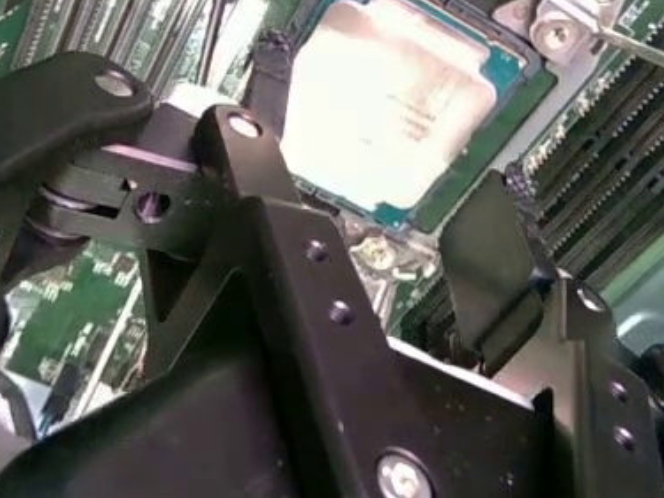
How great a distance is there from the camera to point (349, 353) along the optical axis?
74 mm

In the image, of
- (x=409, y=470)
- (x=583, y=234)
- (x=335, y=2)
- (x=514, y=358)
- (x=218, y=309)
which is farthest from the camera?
(x=583, y=234)

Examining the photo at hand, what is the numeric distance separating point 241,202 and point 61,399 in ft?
0.538

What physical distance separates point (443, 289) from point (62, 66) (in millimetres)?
123

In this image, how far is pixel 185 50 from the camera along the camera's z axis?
154 millimetres

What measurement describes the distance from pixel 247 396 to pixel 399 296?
132mm

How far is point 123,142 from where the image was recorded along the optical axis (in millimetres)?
99

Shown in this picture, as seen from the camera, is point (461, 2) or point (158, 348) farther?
point (461, 2)

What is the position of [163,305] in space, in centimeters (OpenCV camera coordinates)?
(-2.5, 0.8, 10.5)

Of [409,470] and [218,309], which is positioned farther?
[218,309]

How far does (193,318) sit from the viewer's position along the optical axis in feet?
0.319

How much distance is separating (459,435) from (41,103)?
0.066 m

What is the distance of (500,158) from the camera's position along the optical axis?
0.170m

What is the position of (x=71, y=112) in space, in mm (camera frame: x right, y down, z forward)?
(-34, -18, 91)

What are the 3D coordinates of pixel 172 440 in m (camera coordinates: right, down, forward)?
(-0.014, 0.017, 0.063)

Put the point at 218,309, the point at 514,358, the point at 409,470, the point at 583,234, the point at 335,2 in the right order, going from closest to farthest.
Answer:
the point at 409,470 < the point at 218,309 < the point at 514,358 < the point at 335,2 < the point at 583,234

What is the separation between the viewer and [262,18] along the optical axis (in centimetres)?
15.0

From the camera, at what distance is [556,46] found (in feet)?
0.476

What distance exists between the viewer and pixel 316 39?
0.146 meters

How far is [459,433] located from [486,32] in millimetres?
96

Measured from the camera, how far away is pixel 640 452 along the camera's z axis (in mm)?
86

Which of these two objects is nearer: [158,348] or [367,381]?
[367,381]
